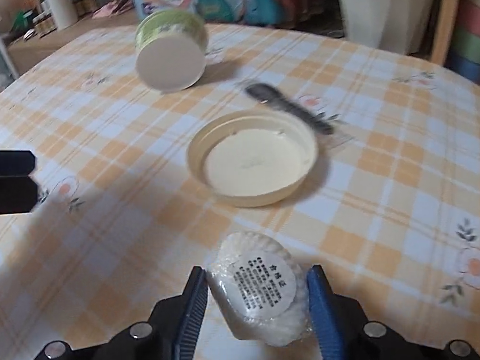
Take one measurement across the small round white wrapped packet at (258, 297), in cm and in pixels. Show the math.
Actual span ≈ 4.7 cm
Endpoints: (254, 231), (262, 342)
Apparent span = sqrt((262 - 254)^2 + (342 - 231)^2) = 111 px
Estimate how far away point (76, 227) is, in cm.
19.2
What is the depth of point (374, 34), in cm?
35.5
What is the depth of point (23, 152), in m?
0.158
